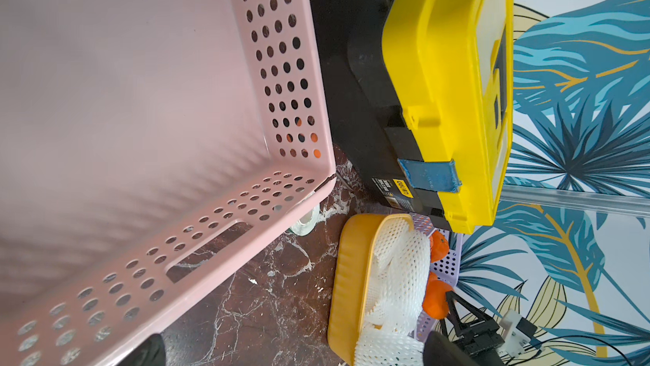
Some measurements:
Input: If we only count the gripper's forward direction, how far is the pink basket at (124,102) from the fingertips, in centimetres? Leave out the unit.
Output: 13.5
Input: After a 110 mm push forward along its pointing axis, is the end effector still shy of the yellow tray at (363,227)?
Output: yes
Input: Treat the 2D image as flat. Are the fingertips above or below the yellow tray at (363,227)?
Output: below
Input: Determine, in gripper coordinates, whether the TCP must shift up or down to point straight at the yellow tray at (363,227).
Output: down
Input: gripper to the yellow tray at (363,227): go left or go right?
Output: right
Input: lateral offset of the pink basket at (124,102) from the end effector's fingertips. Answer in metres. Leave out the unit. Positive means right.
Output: -0.122
